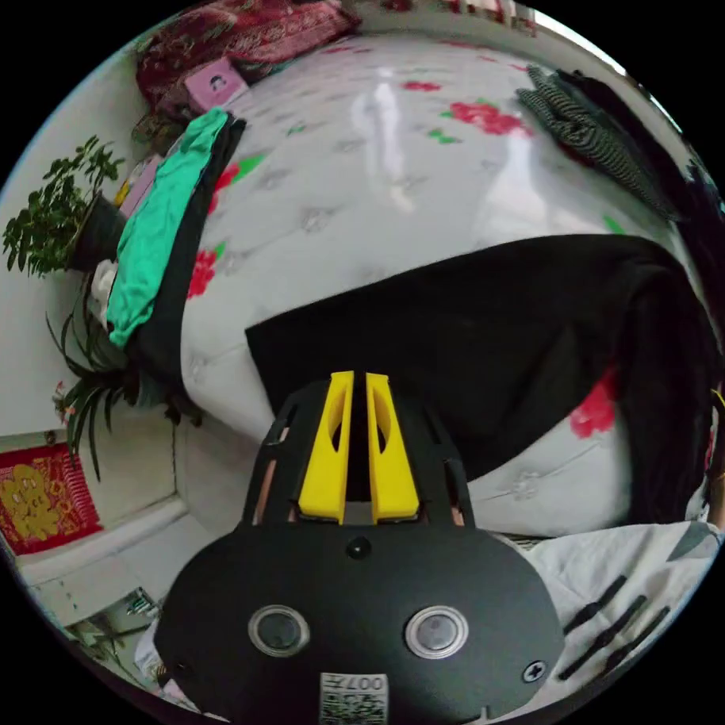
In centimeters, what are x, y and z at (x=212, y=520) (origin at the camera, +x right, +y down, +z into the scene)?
(-107.2, 110.3, 110.9)

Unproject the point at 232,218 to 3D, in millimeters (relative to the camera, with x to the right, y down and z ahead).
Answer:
(-186, -209, 251)

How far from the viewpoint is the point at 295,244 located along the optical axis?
225 millimetres

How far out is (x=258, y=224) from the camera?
0.785ft

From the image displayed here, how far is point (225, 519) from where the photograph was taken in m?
1.083

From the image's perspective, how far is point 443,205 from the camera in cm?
19.7

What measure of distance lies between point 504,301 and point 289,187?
0.296 m

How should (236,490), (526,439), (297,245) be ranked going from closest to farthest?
(526,439)
(297,245)
(236,490)

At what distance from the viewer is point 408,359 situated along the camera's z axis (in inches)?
7.69

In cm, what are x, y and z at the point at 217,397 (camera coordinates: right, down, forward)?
(-17.0, 3.9, 22.8)

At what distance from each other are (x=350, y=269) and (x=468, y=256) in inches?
4.57

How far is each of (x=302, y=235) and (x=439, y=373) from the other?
20.7 cm

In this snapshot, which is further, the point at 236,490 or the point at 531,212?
the point at 236,490

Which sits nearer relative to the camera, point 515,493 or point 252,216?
point 515,493

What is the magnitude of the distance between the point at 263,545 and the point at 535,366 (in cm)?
23.8

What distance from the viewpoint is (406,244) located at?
202mm

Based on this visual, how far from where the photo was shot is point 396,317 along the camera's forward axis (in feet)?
0.659

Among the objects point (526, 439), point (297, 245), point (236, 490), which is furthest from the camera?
point (236, 490)

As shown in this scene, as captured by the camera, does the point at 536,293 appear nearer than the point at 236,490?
Yes

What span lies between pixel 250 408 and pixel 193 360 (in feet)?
0.367

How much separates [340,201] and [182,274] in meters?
0.250

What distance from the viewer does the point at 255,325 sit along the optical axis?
220 mm

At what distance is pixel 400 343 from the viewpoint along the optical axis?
0.198m
